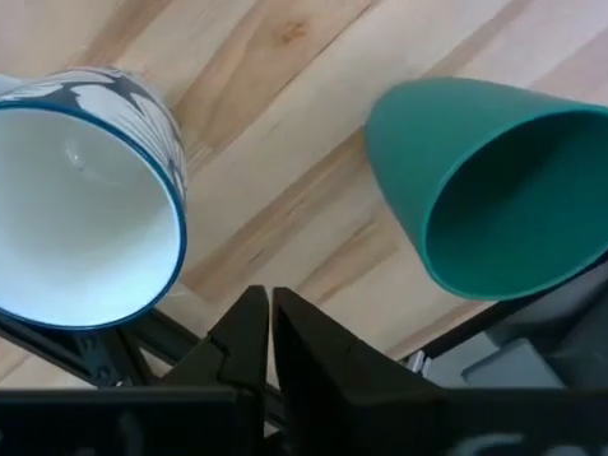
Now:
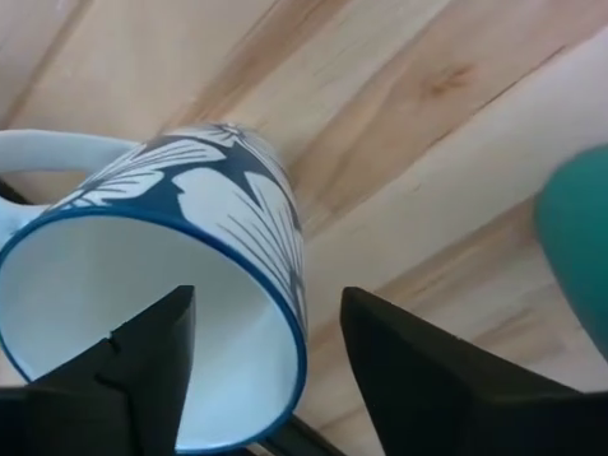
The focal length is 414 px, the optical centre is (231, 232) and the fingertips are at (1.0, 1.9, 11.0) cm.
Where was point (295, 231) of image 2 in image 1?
[174, 140]
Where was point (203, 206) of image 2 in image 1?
[97, 105]
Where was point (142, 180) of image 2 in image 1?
[46, 88]
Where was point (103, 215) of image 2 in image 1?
[17, 108]
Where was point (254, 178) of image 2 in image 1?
[138, 98]
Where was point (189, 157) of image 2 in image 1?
[84, 78]
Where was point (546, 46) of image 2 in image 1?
[359, 3]
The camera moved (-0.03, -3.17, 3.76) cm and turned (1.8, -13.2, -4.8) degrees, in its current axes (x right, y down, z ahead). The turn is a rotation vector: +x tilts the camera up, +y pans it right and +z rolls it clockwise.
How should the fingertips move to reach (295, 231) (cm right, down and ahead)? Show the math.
Same point in image 1: (174, 140)
Lens distortion: small
Without the rotation = (174, 140) rotated by (-1.8, 13.2, 4.8) degrees = (277, 153)
Disparity in y = 153 - 231 = -78 px
Pixels from centre = 153 - 232 = -79 px
Depth = (focal length * move down - pixels from centre * move ahead) / disparity = (414 * (-3.17) - (-79) * 3.76) / (-78) = (-1312.38 - (-297.04)) / (-78) = -1015.34 / (-78) = 13.0 cm
Right of the camera = (x - centre x) * depth / focal length = (295 - 231) * 13.0 / 414 = 2.0 cm
Down from the camera = (y - centre y) * depth / focal length = (231 - 232) * 13.0 / 414 = 0.0 cm
Offset = (right, down, depth) - fingertips = (2.0, 0.0, 13.0) - (1.0, 1.9, 11.0) = (1.0, -1.9, 2.0) cm
Is that point where the fingertips would close? no
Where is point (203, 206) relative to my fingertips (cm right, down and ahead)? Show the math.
Same point in image 1: (97, 105)
Lens distortion: small
Without the rotation = (97, 105) rotated by (-1.8, 13.2, 4.8) degrees = (207, 118)
Disparity in y = 118 - 206 = -88 px
Pixels from centre = 118 - 232 = -114 px
Depth = (focal length * move down - pixels from centre * move ahead) / disparity = (414 * (-3.17) - (-114) * 3.76) / (-88) = (-1312.38 - (-428.64)) / (-88) = -883.74 / (-88) = 10.0 cm
Right of the camera = (x - centre x) * depth / focal length = (203 - 231) * 10.0 / 414 = -0.7 cm
Down from the camera = (y - centre y) * depth / focal length = (206 - 232) * 10.0 / 414 = -0.6 cm
Offset = (right, down, depth) - fingertips = (-0.7, -0.6, 10.0) - (1.0, 1.9, 11.0) = (-1.7, -2.5, -1.0) cm
Is that point where the fingertips would close? no
